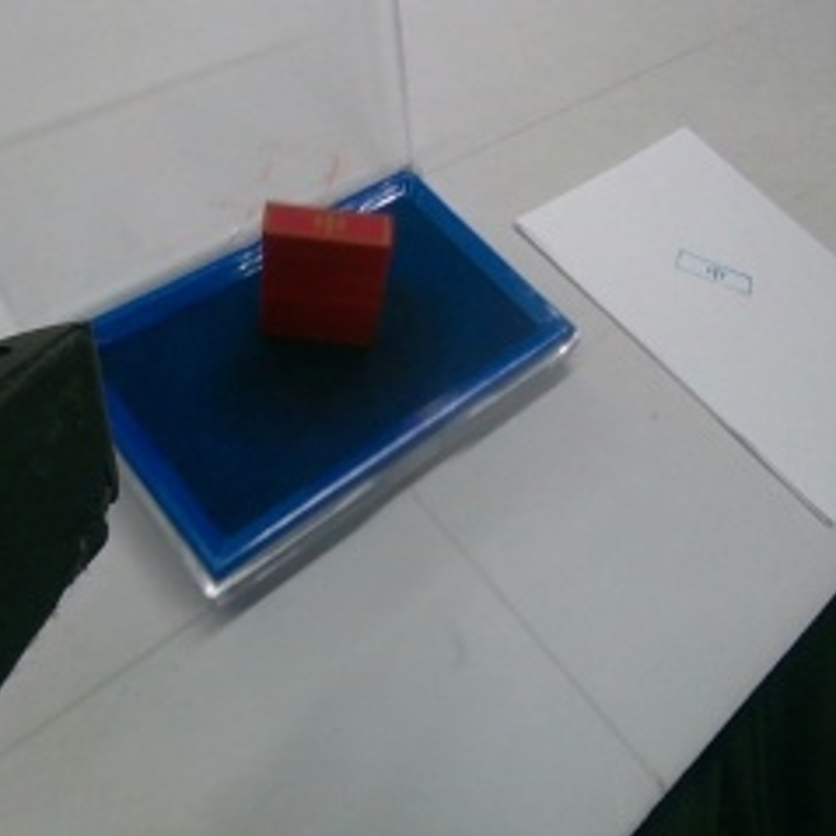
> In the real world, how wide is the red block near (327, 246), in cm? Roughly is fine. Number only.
3
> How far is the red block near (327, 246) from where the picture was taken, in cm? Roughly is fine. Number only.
20
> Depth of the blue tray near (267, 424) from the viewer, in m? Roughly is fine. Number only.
0.21
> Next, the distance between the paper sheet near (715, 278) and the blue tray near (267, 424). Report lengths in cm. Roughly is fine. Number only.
18
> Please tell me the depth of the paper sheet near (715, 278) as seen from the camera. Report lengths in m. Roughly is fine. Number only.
0.29
